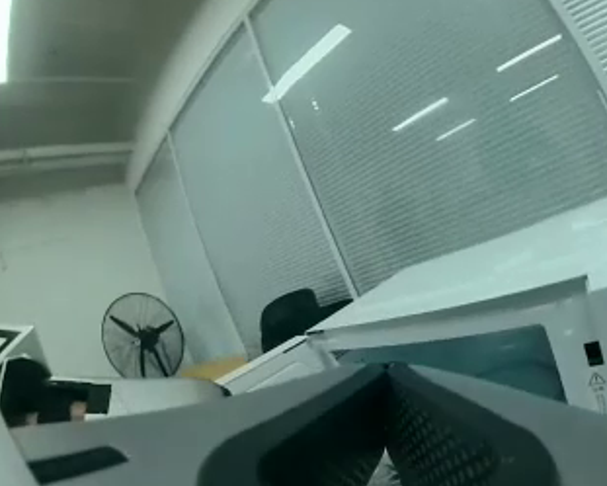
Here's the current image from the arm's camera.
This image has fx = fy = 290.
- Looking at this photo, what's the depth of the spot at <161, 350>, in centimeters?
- 215.5 centimeters.
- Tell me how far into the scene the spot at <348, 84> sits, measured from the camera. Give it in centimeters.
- 100.4 centimeters.
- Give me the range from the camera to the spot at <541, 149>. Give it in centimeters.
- 61.4 centimeters.
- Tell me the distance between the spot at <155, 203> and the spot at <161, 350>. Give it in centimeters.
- 113.1 centimeters.
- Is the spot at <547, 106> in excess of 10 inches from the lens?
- Yes.
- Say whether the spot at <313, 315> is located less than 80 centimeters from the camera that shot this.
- No.
